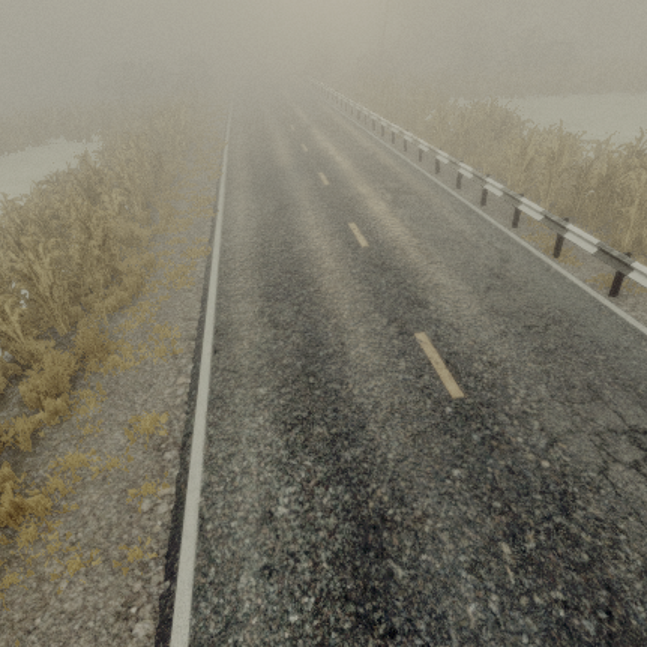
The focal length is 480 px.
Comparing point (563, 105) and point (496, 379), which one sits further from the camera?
point (563, 105)

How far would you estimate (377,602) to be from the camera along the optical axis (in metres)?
4.24

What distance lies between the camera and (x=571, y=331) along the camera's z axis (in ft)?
27.0

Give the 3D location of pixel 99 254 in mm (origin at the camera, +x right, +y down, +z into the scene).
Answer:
(-5167, -1567, 10930)

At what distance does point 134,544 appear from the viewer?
5097 millimetres

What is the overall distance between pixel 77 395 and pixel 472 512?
20.4 ft

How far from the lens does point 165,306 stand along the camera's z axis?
10165 mm

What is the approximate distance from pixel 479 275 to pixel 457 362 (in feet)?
10.9

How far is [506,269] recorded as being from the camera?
10442 millimetres

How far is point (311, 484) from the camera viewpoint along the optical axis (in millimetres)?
5508

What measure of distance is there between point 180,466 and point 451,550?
344 cm

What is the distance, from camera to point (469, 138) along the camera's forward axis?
19.6 metres

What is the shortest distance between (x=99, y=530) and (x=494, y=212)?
1285cm

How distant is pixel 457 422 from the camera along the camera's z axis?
6.29 meters

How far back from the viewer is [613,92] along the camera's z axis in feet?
113

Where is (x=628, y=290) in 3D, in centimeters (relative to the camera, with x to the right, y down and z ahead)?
(582, -59, 976)

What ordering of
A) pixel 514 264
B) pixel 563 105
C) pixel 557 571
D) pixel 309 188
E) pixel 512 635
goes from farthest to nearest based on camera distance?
pixel 563 105 > pixel 309 188 > pixel 514 264 > pixel 557 571 > pixel 512 635

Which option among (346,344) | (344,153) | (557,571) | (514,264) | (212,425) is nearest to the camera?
(557,571)

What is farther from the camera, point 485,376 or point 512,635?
point 485,376

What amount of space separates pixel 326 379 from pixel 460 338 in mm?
2404

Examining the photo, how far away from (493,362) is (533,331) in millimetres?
1288

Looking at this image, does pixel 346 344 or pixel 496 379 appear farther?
pixel 346 344
